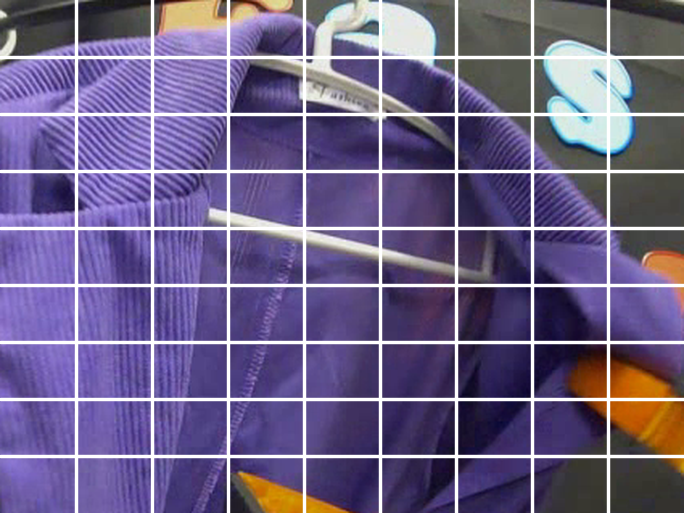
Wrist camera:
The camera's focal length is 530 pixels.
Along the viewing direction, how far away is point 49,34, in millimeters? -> 851 mm
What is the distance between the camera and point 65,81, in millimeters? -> 213 mm
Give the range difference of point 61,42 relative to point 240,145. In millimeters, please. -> 600 mm
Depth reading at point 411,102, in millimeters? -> 269 mm
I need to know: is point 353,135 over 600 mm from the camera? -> no
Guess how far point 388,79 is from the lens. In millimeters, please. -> 265 mm
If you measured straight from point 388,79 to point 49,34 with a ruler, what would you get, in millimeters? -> 943 mm
